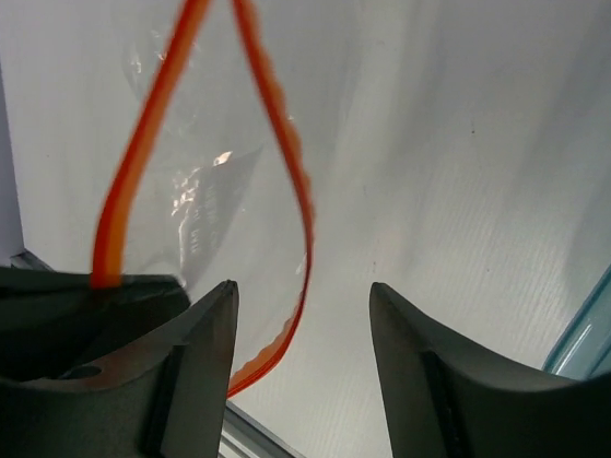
**depth check: point (3, 288) beyond point (392, 69)?**
No.

**How much farther into the scene does point (562, 289) lie than point (402, 332)? Tell me briefly.**
Just about 0.130 m.

**I want to know how far point (119, 42) is from the camera. Answer in a sentence.**
I'd say 0.384 m.

**Measure the straight-line distance from point (119, 42) to point (60, 410). Tell me briefly.**
Around 0.412 m, point to point.

**How far is point (60, 410) from me, looking through this camera? Answer in a sentence.**
I'd estimate 0.045 m.

